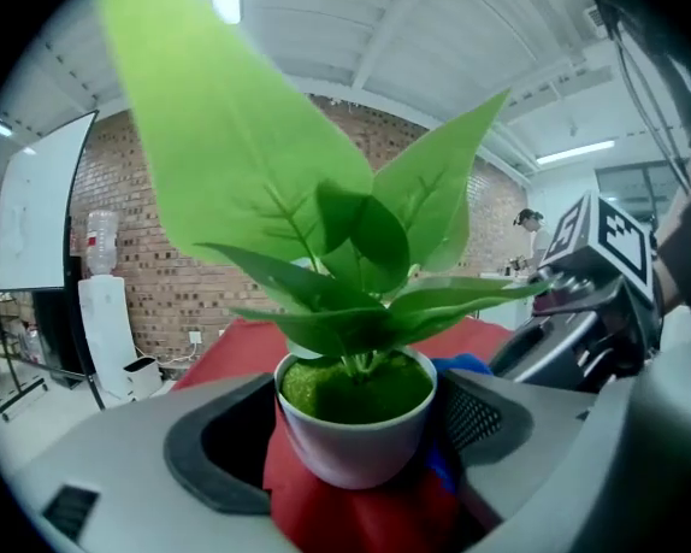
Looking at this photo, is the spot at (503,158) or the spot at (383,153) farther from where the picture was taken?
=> The spot at (503,158), I'd say.
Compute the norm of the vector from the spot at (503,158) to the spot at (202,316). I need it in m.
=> Estimated: 5.23 metres.
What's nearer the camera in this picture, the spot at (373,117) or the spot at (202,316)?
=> The spot at (202,316) is closest.
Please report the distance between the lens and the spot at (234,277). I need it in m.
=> Close to 1.38 metres.
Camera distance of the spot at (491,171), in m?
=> Around 2.33 metres.
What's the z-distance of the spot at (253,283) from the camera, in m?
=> Estimated at 1.43 metres.
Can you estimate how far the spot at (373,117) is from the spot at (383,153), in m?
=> 0.49 metres
